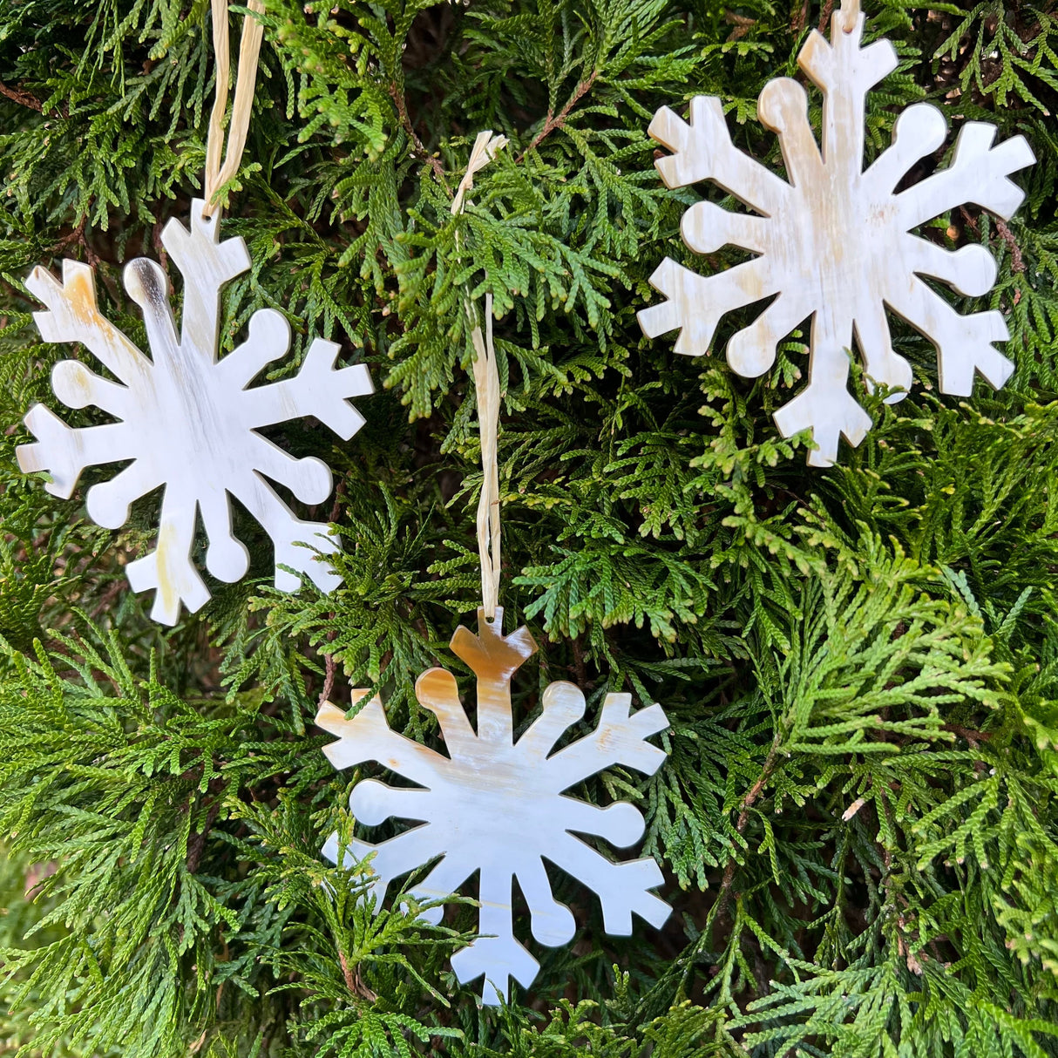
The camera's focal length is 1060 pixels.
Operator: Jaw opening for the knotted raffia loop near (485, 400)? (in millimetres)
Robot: Approximately 5 mm
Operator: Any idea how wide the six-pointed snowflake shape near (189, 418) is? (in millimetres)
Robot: Approximately 90 mm
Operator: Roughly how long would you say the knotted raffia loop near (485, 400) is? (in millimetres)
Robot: Approximately 108 mm
